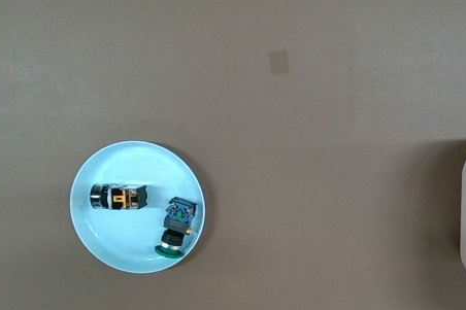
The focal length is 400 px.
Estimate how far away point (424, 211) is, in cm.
56.0
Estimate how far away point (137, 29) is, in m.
0.527
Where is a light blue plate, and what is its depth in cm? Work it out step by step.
Location: (122, 237)
Edges: (70, 207), (204, 207)
Size in pixels = 204 − 70 = 134 px
Physical size ≈ 18.4 cm
Depth = focal length × physical size ÷ size in pixels = 400 × 18.4 ÷ 134 = 54.9 cm
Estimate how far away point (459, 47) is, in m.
0.526
